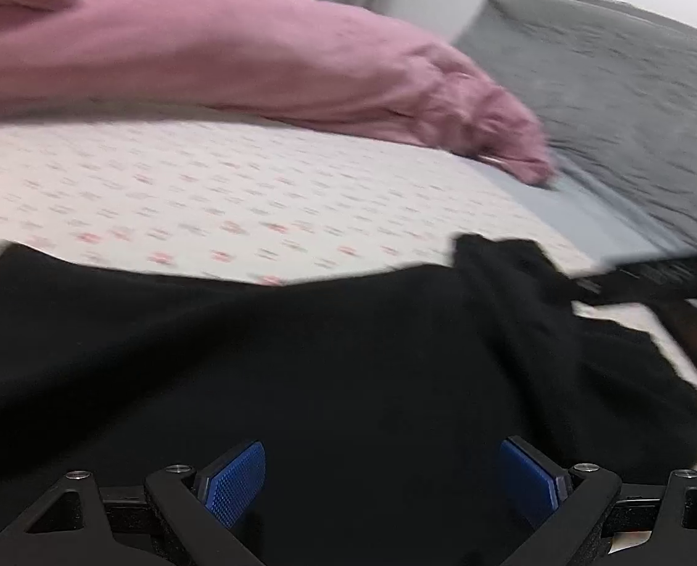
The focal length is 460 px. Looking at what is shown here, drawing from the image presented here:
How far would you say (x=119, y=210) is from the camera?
13.19 inches

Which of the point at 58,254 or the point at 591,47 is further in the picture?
the point at 591,47

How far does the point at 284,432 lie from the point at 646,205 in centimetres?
117.6

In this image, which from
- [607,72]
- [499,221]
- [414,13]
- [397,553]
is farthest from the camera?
[414,13]

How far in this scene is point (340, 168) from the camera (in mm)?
595

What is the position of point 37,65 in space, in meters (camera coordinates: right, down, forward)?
(-0.377, -0.272, 0.412)

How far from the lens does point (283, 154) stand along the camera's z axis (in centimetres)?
56.7

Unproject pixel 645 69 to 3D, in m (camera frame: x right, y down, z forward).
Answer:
(0.854, -0.667, 1.045)

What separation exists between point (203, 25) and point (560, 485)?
0.65 metres

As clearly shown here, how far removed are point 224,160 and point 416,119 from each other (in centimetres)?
48.3

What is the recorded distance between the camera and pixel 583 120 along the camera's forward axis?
119.8 centimetres

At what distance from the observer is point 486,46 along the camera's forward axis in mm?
1556

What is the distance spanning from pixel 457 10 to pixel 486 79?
1.23 m

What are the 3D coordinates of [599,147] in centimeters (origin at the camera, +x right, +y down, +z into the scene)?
(71.1, -41.2, 114.3)

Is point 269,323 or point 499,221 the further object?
point 499,221

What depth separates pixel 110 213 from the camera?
328mm

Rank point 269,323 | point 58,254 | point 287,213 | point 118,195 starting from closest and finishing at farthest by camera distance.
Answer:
point 269,323 → point 58,254 → point 118,195 → point 287,213

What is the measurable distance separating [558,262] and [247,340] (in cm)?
47.4

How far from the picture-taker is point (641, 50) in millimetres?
1055

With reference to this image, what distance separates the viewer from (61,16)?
1.382 ft

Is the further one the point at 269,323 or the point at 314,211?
the point at 314,211

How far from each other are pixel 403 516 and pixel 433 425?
0.06 m

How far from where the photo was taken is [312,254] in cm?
36.3
